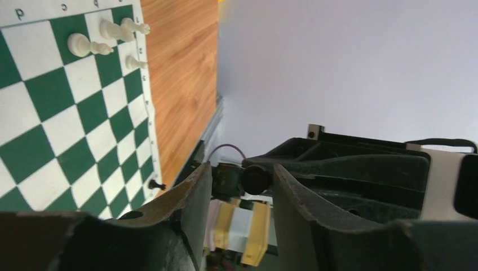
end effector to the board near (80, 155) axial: 6.2 centimeters
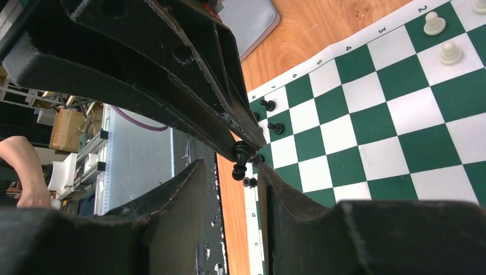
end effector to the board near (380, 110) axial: 9.9 centimeters
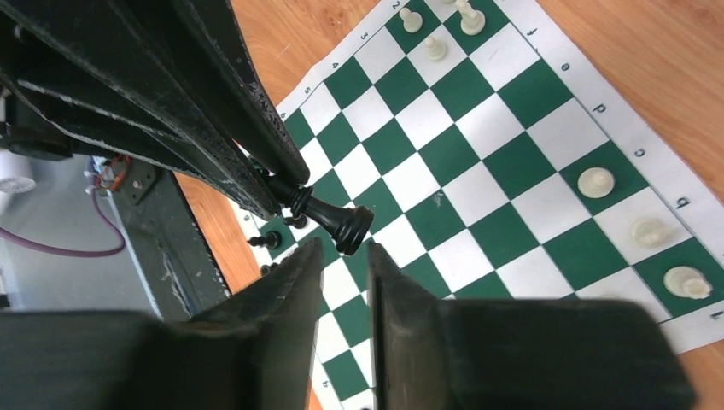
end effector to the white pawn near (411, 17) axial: 22.9 centimeters
